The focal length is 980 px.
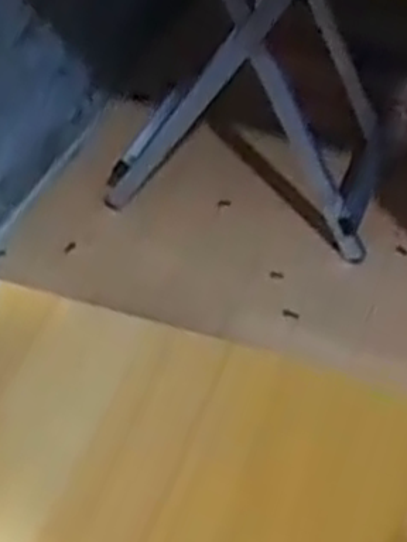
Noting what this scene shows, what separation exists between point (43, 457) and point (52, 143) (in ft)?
3.359

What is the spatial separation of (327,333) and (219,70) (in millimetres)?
388

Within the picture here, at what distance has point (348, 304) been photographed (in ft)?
4.412

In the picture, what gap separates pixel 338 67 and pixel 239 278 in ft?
1.225

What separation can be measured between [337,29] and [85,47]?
1.270ft

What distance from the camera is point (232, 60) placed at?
4.312ft

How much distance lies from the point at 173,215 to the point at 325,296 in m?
0.260

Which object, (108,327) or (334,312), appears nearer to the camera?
(108,327)

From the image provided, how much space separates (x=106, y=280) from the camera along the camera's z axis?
134.3 centimetres

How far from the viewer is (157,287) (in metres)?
1.347

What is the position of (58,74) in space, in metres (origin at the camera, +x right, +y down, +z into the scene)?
(-0.205, -0.278, 1.389)

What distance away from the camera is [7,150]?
4.383 ft

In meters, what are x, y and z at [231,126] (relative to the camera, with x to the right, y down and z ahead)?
(0.046, -0.242, 1.647)

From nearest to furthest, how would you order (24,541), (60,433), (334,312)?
(24,541) → (60,433) → (334,312)

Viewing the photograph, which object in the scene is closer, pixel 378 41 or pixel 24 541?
pixel 24 541

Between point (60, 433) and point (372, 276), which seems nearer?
point (60, 433)

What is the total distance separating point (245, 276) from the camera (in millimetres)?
1367

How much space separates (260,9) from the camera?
1.230m

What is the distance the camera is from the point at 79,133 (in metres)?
1.491

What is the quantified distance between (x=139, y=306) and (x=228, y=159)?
316mm

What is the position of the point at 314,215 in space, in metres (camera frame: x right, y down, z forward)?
(0.165, -0.082, 1.458)

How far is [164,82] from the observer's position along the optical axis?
1.586m

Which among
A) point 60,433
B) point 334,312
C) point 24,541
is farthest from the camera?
point 334,312
